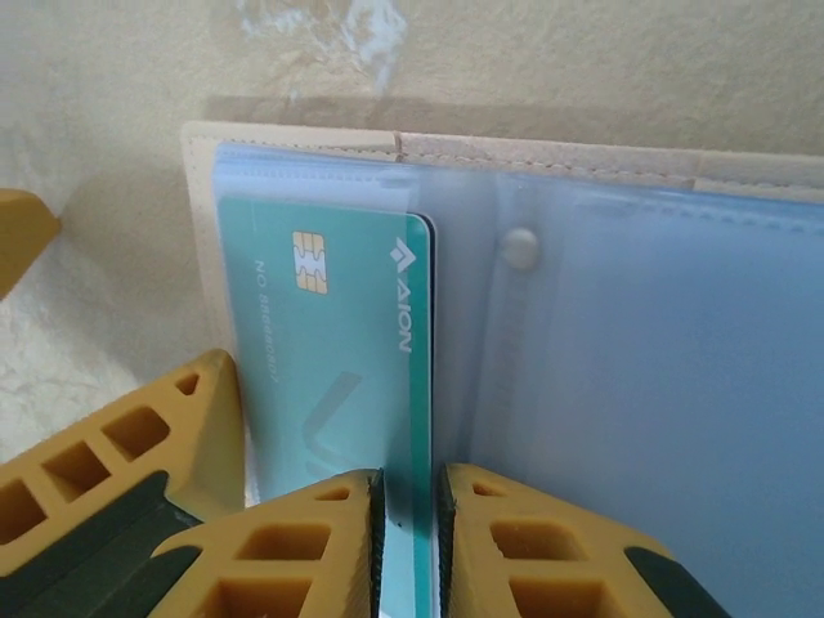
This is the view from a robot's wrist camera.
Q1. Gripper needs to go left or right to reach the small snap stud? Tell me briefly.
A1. Hmm, right.

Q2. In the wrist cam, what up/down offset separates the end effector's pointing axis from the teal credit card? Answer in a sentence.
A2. You need 2.4 cm up.

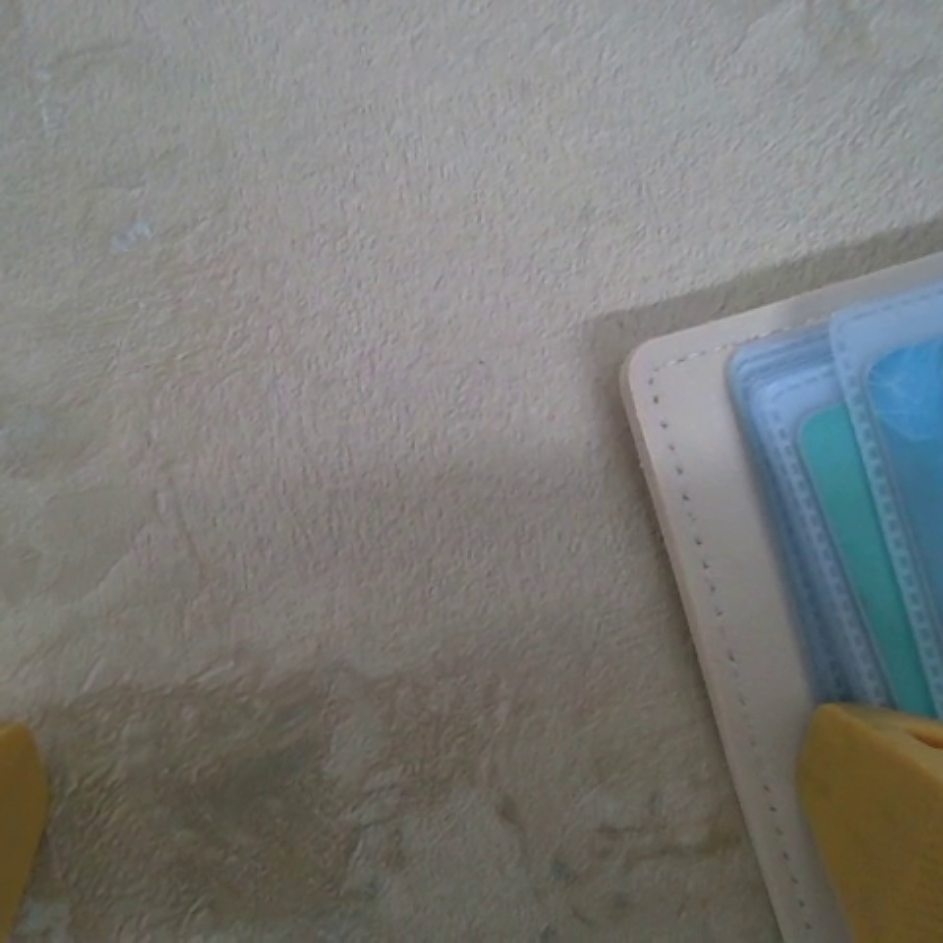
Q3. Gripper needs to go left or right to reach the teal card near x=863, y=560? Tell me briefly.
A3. Hmm, right.

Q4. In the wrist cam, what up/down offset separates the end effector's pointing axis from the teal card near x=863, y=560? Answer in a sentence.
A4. You need 2.4 cm up.

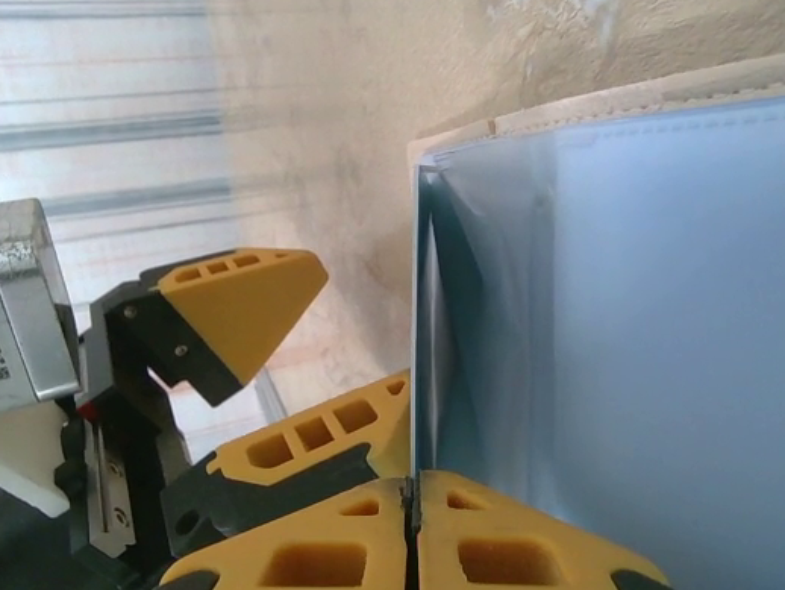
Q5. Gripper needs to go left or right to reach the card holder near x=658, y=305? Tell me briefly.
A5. Hmm, right.

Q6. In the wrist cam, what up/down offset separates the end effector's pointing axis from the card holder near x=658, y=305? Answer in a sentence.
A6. You need 3.0 cm up.

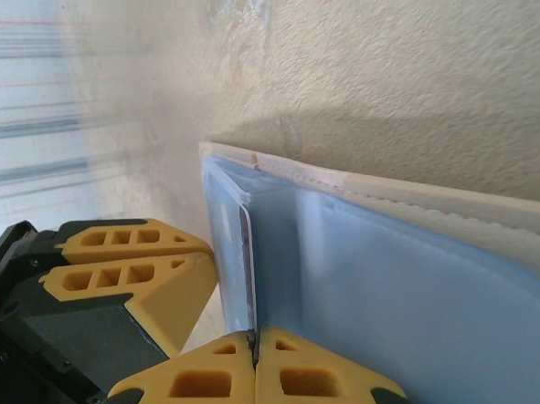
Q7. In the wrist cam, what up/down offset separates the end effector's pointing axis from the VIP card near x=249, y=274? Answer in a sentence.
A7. You need 1.2 cm up.

